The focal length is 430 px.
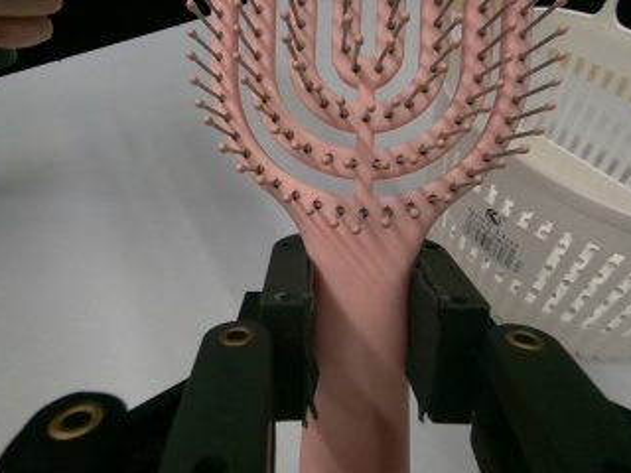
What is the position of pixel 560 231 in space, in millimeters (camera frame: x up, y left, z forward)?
(2, -87, 152)

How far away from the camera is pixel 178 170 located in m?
0.316

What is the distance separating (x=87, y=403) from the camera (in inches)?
2.29

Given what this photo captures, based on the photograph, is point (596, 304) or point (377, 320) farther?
point (596, 304)

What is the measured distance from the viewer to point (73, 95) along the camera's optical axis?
389 mm

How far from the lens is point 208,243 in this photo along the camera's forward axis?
0.887 feet

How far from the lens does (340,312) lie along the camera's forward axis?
3.46 inches

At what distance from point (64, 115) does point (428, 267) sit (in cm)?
39.0

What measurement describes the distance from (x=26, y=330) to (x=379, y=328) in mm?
235

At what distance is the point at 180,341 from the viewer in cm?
22.9

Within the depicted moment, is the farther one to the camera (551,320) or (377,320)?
(551,320)

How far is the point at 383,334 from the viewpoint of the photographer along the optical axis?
0.288ft

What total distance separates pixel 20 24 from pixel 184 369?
17.9cm

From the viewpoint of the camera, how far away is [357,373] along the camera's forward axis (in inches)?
3.47

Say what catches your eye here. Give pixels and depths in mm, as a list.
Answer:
- handle (359, 326): 87 mm

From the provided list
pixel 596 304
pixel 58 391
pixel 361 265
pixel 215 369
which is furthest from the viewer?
pixel 58 391

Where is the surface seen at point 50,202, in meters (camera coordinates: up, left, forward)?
(0.025, 0.189, 0.303)

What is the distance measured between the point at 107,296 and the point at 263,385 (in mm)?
224
